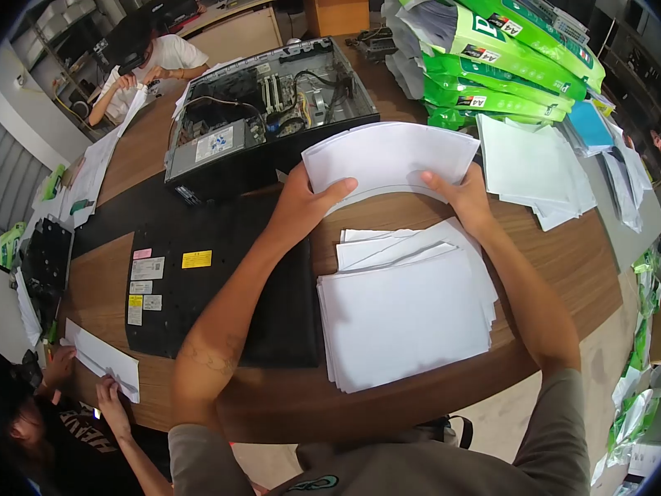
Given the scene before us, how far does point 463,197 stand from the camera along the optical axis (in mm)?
297

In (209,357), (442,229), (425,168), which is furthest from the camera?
(442,229)

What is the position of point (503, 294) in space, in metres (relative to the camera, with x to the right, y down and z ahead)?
(0.253, 0.070, 0.306)

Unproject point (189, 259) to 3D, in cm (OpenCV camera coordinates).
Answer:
(-22.8, 2.0, 36.5)

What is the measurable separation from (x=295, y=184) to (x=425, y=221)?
204 millimetres

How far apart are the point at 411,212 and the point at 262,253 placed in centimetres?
23.0

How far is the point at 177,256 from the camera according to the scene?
370 mm

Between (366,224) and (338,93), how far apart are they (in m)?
0.316

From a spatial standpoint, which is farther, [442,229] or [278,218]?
[442,229]

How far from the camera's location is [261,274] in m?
0.295

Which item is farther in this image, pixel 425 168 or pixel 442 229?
pixel 442 229

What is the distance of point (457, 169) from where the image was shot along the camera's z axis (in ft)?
0.968

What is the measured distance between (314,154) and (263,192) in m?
0.185

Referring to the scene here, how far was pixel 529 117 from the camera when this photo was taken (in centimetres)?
34.6

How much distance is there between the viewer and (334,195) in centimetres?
29.7

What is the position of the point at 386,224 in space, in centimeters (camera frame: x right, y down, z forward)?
(8.3, -3.4, 37.4)

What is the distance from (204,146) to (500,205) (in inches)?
20.06

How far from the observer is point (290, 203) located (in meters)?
0.295

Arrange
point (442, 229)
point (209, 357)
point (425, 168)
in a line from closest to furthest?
point (209, 357) < point (425, 168) < point (442, 229)

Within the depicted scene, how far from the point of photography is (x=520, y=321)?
27.1 cm

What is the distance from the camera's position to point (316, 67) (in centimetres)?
54.0

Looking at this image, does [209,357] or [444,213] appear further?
[444,213]

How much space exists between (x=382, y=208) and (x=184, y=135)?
16.87 inches
